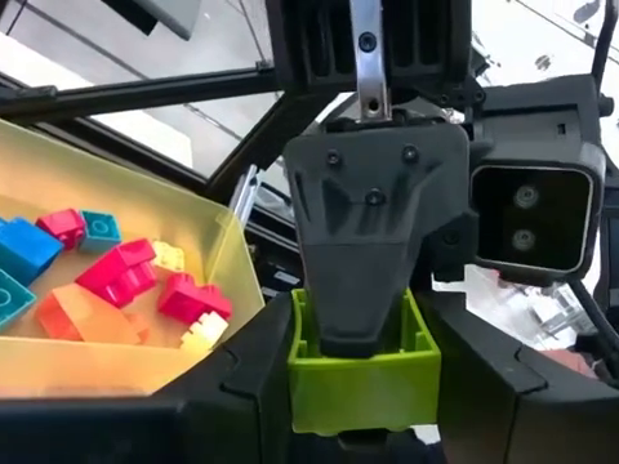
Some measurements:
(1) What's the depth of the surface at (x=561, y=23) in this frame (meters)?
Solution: 3.720 meters.
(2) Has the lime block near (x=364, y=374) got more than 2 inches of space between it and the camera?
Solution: Yep.
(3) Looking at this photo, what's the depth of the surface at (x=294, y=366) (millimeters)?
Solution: 84 millimeters.
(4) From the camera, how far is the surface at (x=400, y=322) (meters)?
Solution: 0.100 meters.
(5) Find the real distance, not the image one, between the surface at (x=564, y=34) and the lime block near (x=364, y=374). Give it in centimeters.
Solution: 472.5 centimeters.
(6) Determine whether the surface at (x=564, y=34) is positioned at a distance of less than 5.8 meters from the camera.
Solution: Yep.
